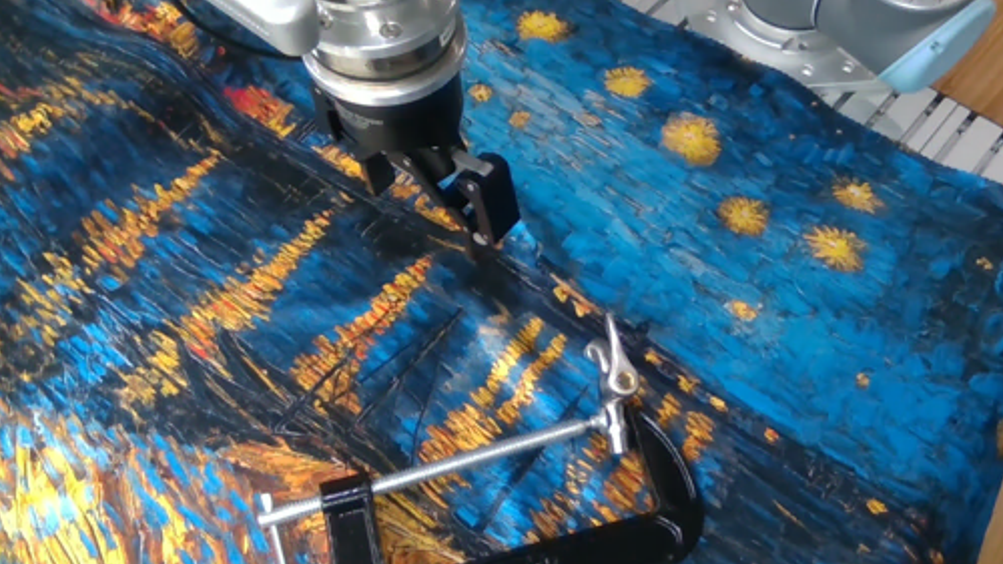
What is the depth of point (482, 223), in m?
0.566
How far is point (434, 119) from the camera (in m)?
0.521
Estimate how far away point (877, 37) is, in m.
0.875
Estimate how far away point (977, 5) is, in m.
0.844
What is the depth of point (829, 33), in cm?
93.0
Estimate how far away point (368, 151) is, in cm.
58.6
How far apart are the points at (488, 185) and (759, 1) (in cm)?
55.4
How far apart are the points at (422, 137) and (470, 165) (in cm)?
3.3
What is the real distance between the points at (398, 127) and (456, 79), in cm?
4.4
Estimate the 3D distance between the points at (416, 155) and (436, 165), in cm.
1.6
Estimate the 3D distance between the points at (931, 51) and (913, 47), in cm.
1.7
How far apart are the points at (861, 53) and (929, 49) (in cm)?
7.4
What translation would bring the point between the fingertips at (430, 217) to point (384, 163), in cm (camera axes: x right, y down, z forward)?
-3.1, -3.7, -0.4
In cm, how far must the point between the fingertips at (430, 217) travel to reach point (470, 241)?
5.7
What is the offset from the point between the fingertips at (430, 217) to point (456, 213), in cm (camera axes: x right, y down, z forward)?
2.9, 0.3, -6.5
